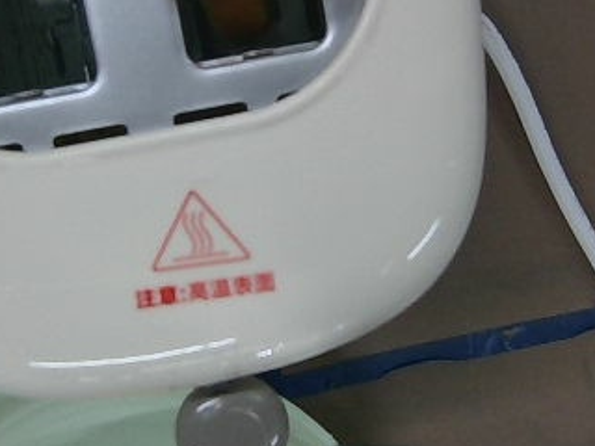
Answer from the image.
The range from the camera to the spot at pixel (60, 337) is 6.2 inches.
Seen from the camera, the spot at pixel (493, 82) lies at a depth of 12.2 inches.
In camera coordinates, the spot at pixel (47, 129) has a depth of 6.1 inches.
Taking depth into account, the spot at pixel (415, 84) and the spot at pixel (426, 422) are 8.0 inches apart.
